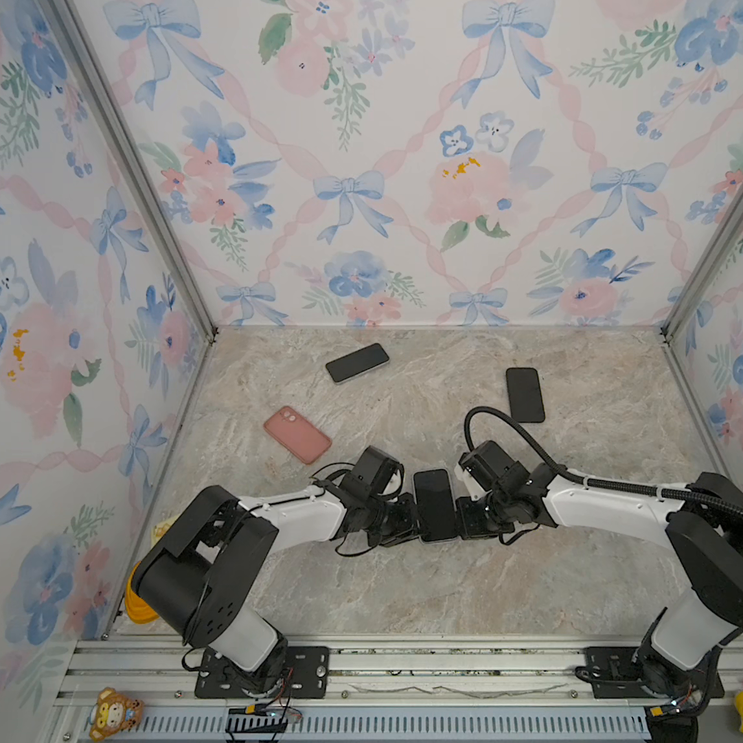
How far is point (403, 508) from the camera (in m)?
0.820
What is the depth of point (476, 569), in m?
0.864
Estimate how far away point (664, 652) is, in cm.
63.8
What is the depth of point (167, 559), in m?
0.470
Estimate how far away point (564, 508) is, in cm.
61.9
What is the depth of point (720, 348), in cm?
109.0
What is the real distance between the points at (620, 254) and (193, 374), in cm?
106.1
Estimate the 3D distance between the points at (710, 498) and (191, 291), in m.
1.105
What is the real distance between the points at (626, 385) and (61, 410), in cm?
110.4
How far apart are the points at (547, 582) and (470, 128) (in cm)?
83.2
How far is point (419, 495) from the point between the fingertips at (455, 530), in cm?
10.0
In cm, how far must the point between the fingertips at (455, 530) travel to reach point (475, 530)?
10.6
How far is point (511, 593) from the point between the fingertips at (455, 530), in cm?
14.1
